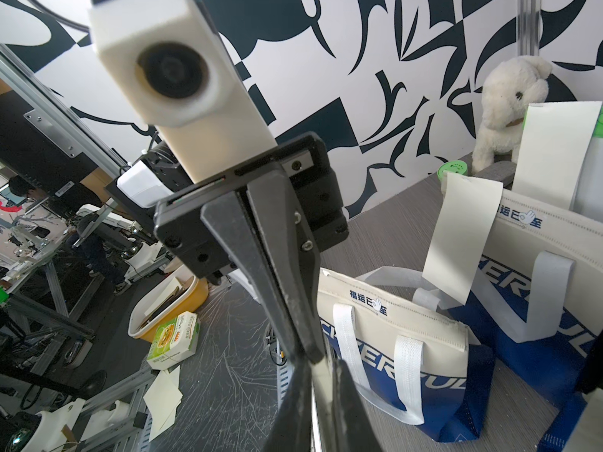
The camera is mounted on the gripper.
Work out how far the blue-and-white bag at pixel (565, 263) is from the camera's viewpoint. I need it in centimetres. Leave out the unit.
23.1

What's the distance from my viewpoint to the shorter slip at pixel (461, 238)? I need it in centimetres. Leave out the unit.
31.1

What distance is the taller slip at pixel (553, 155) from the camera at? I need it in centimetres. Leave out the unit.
32.5

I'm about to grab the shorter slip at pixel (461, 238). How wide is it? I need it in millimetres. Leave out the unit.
64

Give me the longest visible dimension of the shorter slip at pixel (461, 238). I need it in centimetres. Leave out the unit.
13.6

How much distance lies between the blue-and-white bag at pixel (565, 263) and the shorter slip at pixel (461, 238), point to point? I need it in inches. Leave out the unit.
3.8

